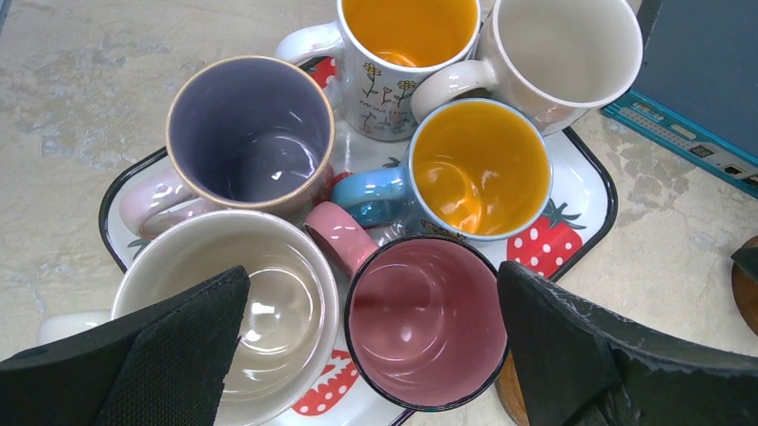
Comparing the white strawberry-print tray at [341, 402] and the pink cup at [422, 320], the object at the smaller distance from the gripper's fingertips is the pink cup.
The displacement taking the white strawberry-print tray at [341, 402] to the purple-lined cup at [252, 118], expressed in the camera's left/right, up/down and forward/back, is 5.9 centimetres to the left, 20.3 centimetres up and 1.8 centimetres back.
